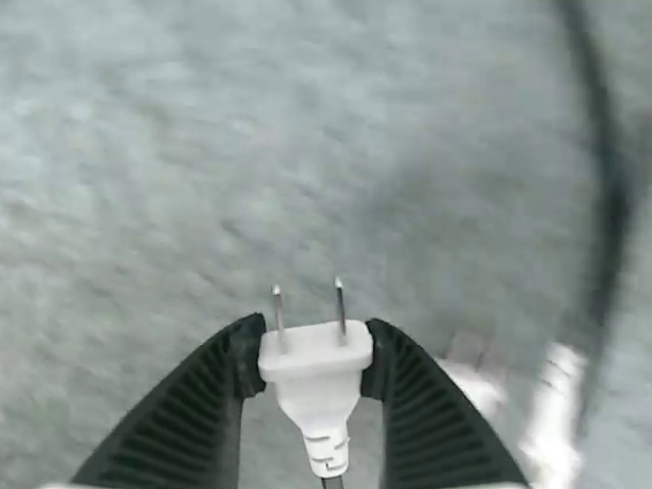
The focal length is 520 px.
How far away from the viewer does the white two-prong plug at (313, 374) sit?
Approx. 114mm.
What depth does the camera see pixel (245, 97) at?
Approx. 147mm.
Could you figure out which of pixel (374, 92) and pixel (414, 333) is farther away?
Pixel (414, 333).
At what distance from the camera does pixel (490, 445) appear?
Approx. 89mm.
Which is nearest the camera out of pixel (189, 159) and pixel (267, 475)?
Pixel (189, 159).
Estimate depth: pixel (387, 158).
Approx. 154mm.
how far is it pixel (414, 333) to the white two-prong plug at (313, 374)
Approx. 71mm.
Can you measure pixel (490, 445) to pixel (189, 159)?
Approx. 110mm.
